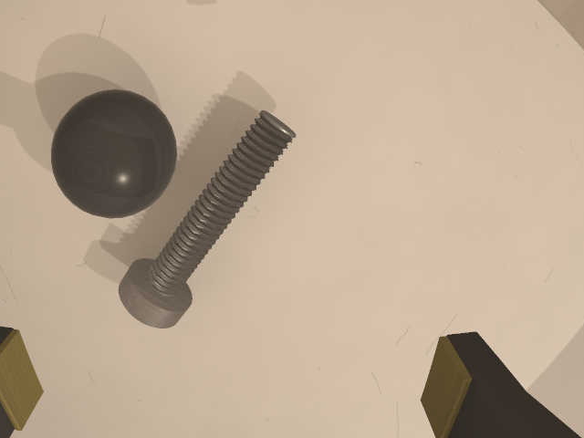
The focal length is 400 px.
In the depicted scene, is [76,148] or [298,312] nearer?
[76,148]

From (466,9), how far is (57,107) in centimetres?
21.7

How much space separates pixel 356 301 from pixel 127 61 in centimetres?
18.5

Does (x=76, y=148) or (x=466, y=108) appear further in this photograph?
(x=466, y=108)

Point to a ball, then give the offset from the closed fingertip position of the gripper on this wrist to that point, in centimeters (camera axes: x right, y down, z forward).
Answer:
(113, 153), offset (-5.0, -6.0, 5.3)

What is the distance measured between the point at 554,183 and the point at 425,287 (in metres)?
0.11

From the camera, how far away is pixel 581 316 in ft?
0.88

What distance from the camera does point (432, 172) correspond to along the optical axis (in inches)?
8.15

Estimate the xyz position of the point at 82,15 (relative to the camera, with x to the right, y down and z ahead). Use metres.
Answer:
(-0.101, -0.100, 0.159)

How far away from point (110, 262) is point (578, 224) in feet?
1.01

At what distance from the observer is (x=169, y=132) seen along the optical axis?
156mm

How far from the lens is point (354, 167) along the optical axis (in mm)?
203

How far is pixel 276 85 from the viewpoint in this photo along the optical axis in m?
0.18

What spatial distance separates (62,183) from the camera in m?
0.14

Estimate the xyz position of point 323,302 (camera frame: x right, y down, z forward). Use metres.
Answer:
(0.019, 0.050, 0.234)

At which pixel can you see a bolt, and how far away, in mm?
(202, 227), 180 mm

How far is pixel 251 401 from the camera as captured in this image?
26.6 centimetres

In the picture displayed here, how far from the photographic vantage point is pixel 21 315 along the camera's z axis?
0.22 metres
